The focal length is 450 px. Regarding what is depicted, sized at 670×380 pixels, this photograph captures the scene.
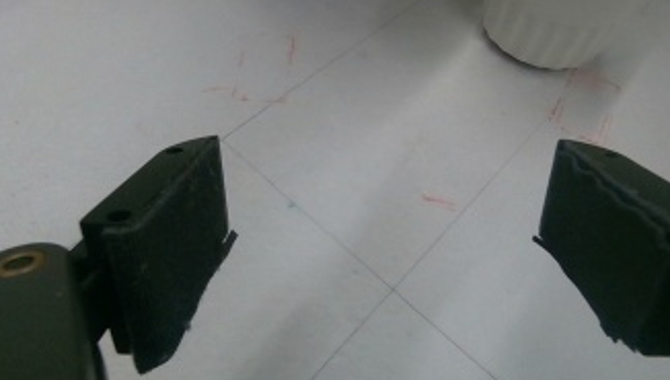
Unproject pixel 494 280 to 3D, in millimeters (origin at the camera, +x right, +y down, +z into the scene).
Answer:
(58, 33, 159)

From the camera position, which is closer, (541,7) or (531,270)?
(531,270)

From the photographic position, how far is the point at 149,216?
0.076 meters

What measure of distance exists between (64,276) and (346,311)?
0.321ft

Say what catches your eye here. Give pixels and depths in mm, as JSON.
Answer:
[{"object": "cup", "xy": [566, 11], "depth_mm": 184}]

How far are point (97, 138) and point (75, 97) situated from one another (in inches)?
1.03

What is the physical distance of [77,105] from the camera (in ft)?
0.632

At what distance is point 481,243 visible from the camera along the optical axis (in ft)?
0.547

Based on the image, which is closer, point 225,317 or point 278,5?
point 225,317

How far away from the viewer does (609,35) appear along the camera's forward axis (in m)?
0.199

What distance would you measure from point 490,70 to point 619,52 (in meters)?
0.075

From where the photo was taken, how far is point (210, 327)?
14.6cm

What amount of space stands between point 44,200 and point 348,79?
0.434 feet

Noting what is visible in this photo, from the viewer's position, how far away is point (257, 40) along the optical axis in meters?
0.219

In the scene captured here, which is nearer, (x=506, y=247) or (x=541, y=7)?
(x=506, y=247)

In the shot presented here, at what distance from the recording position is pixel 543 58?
0.206 metres

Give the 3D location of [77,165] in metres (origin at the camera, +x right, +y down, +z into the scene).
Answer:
(-0.099, -0.009, 0.177)

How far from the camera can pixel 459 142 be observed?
192mm
